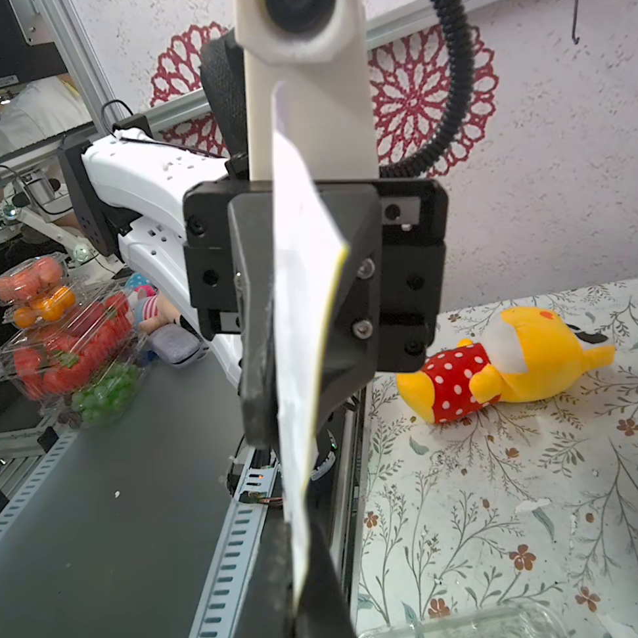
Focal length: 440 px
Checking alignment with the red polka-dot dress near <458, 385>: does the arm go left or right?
right

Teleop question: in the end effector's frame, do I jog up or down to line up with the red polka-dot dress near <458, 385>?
down

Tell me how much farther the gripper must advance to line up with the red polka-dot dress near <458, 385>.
30.3 centimetres

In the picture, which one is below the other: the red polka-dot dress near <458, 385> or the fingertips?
the fingertips

